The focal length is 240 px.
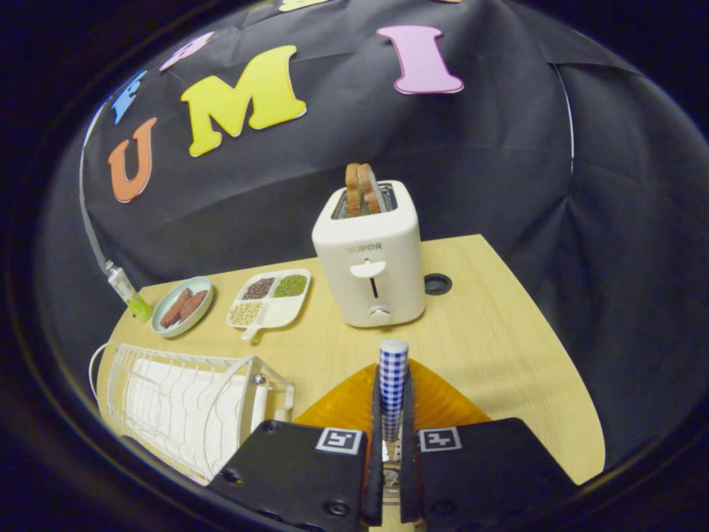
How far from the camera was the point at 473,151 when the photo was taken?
1.460 feet

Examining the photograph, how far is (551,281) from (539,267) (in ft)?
0.279

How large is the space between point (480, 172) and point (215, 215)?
2.218 feet

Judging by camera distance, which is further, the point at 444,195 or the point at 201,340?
the point at 444,195

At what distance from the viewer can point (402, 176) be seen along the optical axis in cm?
49.3

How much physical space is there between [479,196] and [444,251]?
224 mm

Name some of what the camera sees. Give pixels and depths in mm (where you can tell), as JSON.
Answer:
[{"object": "white wire dish rack", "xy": [187, 403]}, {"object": "bench", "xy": [505, 332], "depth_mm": 247}, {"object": "spoon", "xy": [393, 383], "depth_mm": 96}, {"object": "orange plate", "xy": [439, 403], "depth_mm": 83}, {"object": "white toaster", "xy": [371, 258], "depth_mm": 240}]

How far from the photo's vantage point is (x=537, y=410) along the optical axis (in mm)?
143

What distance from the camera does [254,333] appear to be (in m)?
0.343

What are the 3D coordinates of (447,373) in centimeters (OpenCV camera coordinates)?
(10.1, 14.0, 22.8)

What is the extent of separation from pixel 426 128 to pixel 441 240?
29.5 cm

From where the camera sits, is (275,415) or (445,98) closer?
(275,415)

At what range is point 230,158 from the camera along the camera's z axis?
45.9cm

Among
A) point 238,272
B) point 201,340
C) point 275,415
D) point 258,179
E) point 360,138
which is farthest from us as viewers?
point 238,272

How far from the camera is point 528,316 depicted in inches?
9.96

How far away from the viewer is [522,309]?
267 millimetres

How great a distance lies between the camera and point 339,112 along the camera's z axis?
0.410 metres

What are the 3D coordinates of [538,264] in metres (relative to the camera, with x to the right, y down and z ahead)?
(0.592, -0.008, 0.604)
